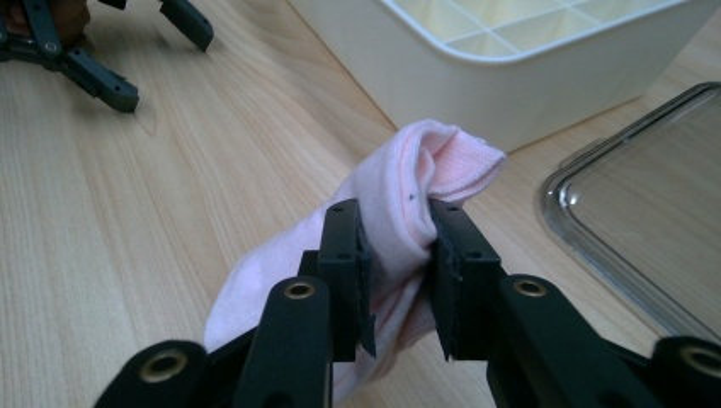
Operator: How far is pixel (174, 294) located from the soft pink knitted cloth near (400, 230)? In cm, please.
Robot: 13.2
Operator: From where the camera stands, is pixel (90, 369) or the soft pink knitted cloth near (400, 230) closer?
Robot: soft pink knitted cloth near (400, 230)
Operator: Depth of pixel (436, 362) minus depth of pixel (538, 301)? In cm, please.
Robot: 9.0
